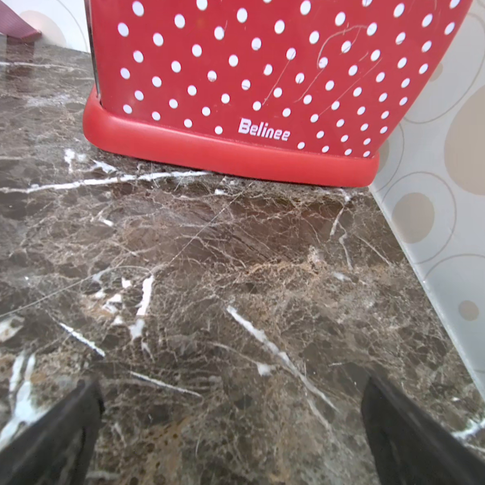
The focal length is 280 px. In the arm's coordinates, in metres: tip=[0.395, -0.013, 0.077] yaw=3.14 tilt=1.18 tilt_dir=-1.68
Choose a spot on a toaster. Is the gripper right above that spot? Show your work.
Toaster: at (267, 71)
Where the gripper would land: (202, 426)
Offset right in the picture ~ 0.013 m
Offset up in the picture ~ 0.180 m
Picture right, in the arm's axes = (cos(yaw), sin(yaw)) = (cos(3.14), sin(3.14)) = (-1.000, 0.002)
Picture up, in the arm's axes = (-sin(yaw), cos(yaw)) = (-0.002, -1.000)
Move = offset right * picture right + offset up * picture up = 0.013 * (-1.000, 0.002) + 0.180 * (-0.002, -1.000) = (-0.013, -0.180) m
Goal = tip + move = (0.395, -0.013) + (-0.013, -0.180) = (0.382, -0.193) m
Length of the move = sqrt((-0.013)**2 + (-0.180)**2) = 0.180 m
Lined up (within 0.02 m)? 0.180 >= 0.02, so no
